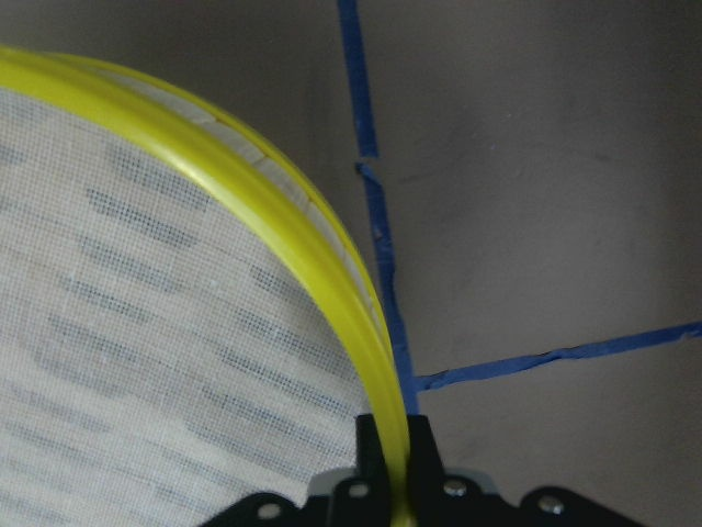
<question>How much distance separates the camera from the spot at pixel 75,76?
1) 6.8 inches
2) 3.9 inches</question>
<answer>2) 3.9 inches</answer>
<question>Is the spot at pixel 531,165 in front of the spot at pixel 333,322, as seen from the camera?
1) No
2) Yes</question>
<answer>1) No</answer>
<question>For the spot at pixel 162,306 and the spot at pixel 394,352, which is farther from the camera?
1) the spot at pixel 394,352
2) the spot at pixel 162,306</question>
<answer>1) the spot at pixel 394,352</answer>
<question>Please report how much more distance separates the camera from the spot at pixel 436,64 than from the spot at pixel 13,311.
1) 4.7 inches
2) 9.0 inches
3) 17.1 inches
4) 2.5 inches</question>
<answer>1) 4.7 inches</answer>
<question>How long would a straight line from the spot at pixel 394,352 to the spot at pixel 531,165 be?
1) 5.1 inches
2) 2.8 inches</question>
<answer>1) 5.1 inches</answer>
